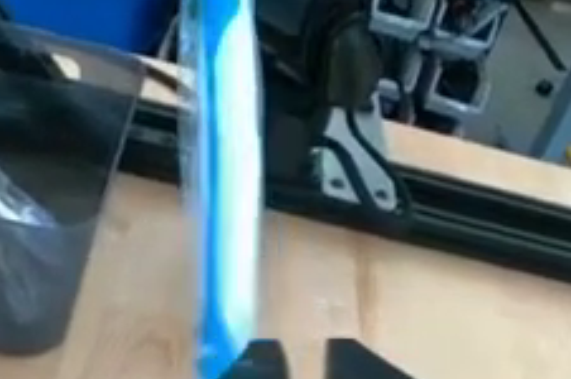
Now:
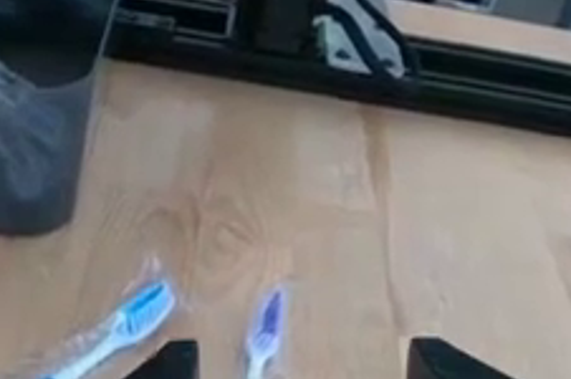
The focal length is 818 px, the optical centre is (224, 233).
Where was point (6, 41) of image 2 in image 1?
[12, 149]
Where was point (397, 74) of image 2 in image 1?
[389, 206]
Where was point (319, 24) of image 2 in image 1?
[317, 153]
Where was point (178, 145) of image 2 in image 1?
[172, 265]
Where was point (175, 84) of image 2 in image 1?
[174, 200]
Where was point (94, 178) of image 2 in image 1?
[89, 296]
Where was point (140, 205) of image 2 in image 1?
[132, 329]
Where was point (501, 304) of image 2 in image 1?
out of view
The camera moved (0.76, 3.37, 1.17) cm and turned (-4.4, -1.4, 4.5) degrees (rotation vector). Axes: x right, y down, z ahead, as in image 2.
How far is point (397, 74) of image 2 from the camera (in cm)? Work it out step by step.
Same point in image 1: (389, 206)
Lens distortion: small
With the camera's turn undone = (389, 206) rotated by (4.4, 1.4, -4.5) degrees = (406, 129)
Shift in y = 129 - 74 = 55 px
Pixels from centre = 129 - 233 = -104 px
Depth = (focal length * move down - pixels from centre * move ahead) / shift = (818 * 3.37 - (-104) * 1.17) / 55 = (2756.66 - (-121.68)) / 55 = 2878.34 / 55 = 52.3 cm
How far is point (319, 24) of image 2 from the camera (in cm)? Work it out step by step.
Same point in image 1: (317, 153)
Lens distortion: small
With the camera's turn undone = (317, 153) rotated by (4.4, 1.4, -4.5) degrees = (329, 81)
Shift in y = 81 - 24 = 57 px
Pixels from centre = 81 - 233 = -152 px
Depth = (focal length * move down - pixels from centre * move ahead) / shift = (818 * 3.37 - (-152) * 1.17) / 57 = (2756.66 - (-177.84)) / 57 = 2934.5 / 57 = 51.5 cm
